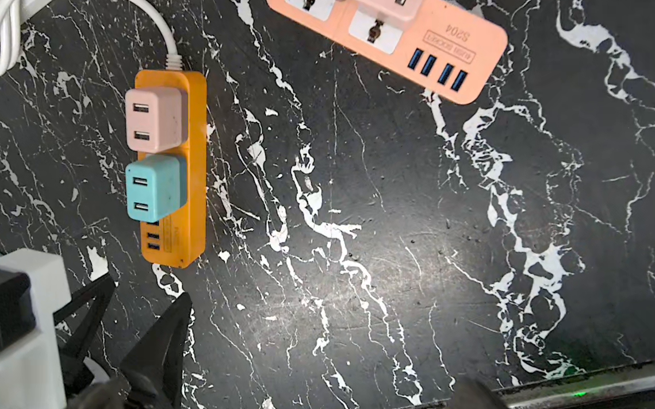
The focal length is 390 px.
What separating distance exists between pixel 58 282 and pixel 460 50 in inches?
10.67

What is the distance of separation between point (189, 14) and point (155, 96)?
96 millimetres

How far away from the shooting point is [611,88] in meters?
0.278

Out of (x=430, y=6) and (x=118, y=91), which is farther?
(x=118, y=91)

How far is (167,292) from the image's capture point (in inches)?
14.94

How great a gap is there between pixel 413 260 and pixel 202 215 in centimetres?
18.5

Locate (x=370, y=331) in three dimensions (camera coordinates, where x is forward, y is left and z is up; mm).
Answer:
(357, -35, -105)

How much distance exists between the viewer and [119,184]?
0.353 meters

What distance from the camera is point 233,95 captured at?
314 mm

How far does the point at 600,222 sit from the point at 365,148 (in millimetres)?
175

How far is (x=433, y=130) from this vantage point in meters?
0.301

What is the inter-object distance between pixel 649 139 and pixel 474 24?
0.143m

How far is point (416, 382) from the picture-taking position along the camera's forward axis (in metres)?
0.365

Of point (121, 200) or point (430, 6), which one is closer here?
point (430, 6)

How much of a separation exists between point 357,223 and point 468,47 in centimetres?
14.9

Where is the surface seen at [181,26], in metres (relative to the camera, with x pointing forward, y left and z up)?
(0.303, 0.123, 0.139)

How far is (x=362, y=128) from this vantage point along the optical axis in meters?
0.308

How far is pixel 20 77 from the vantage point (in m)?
0.338

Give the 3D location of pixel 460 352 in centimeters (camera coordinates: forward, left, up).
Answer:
(34.9, -11.0, -11.7)

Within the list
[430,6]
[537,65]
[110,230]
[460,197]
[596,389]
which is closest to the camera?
[430,6]

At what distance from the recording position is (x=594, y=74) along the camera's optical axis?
0.907 ft

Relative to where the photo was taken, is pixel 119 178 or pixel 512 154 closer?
pixel 512 154

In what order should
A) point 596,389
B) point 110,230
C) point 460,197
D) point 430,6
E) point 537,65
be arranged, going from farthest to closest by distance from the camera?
point 110,230
point 596,389
point 460,197
point 537,65
point 430,6
